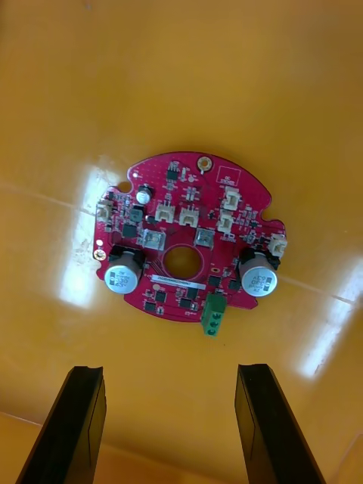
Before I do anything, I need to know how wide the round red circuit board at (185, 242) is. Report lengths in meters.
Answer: 0.088 meters
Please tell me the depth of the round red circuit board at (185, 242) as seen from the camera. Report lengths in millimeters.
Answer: 144 millimeters
